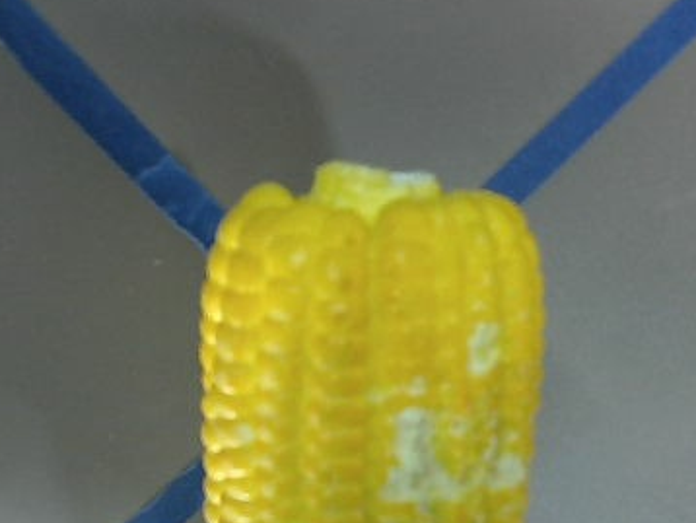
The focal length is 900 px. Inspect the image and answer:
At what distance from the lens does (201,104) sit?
19.3cm

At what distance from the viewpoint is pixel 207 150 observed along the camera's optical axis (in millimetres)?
195

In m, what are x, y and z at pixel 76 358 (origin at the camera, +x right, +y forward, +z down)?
(-0.060, 0.195, 0.021)

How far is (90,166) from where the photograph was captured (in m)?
0.19

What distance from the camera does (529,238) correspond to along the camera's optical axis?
5.13 inches

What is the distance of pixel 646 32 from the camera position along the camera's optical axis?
0.710ft

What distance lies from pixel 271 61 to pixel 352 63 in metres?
0.02

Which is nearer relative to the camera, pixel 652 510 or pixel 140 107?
pixel 140 107

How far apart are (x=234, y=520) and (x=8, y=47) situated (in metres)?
0.11

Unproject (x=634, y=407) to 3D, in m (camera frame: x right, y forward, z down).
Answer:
(0.073, 0.233, 0.037)

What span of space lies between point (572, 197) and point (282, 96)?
73mm

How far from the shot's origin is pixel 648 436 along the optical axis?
0.771ft

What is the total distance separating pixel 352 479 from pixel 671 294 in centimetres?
13.4

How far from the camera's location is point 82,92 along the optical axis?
186 mm

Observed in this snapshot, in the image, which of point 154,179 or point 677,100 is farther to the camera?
point 677,100

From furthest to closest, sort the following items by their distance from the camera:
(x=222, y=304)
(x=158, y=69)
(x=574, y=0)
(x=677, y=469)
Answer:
(x=677, y=469)
(x=574, y=0)
(x=158, y=69)
(x=222, y=304)

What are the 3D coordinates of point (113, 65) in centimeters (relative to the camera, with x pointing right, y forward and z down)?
(-4.9, 18.7, -4.1)

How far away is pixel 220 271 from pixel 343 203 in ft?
0.07

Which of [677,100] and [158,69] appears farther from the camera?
[677,100]

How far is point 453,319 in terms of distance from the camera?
12.1 centimetres

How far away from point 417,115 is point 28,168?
0.09 m

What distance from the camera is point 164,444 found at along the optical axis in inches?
7.99

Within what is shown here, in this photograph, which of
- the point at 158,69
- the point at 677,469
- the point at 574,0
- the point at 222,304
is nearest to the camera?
the point at 222,304
